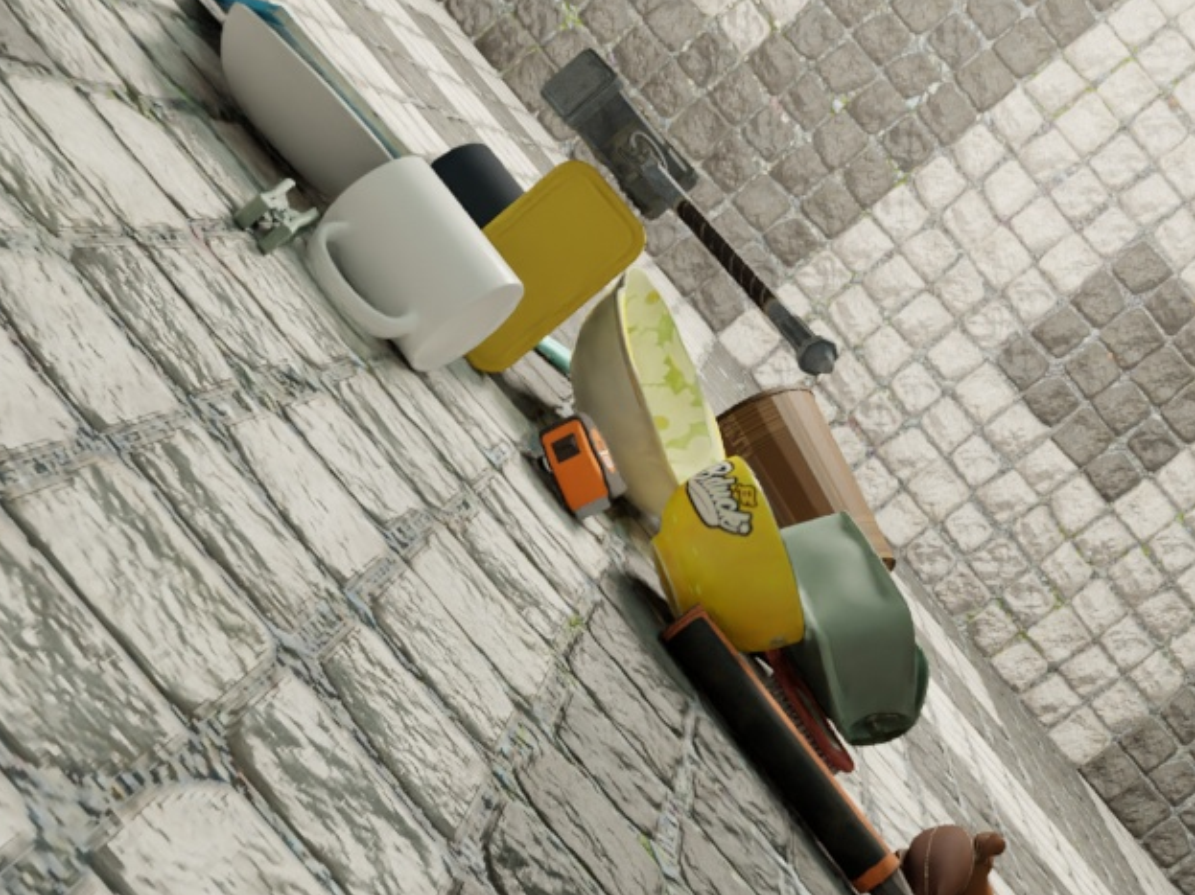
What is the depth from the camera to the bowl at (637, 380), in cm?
120.5
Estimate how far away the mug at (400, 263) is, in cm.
93.4
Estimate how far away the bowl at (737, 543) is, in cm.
105.2
